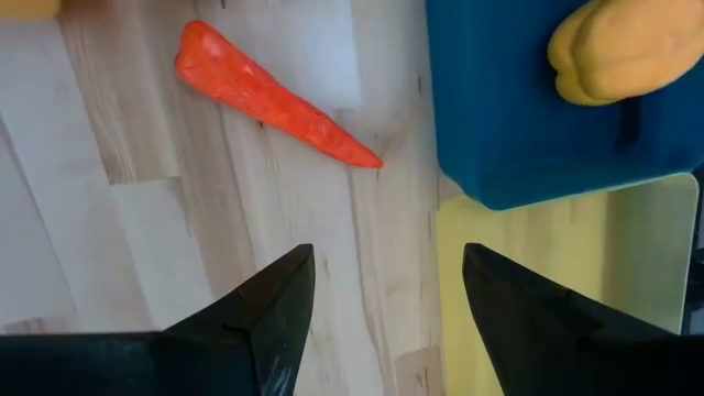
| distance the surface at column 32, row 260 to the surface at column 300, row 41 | 0.226 m. |
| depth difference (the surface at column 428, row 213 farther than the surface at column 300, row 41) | 0.051 m. |
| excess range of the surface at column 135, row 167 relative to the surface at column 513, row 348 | 0.152 m. |
